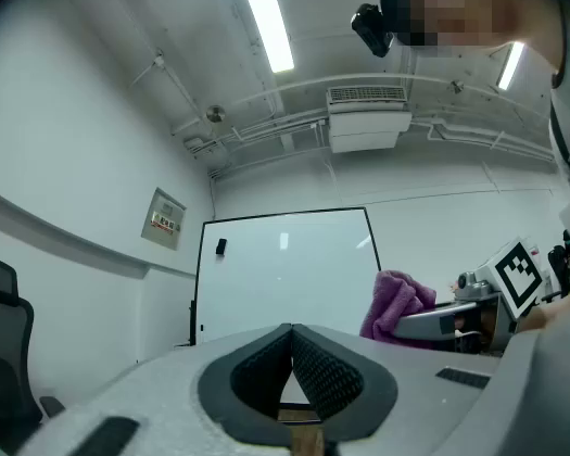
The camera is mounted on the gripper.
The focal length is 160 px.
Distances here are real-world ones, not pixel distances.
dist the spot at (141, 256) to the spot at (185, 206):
0.83 meters.
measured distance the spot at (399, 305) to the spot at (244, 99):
2.09 meters.
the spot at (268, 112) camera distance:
1.88 meters.
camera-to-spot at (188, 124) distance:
1.62 meters.
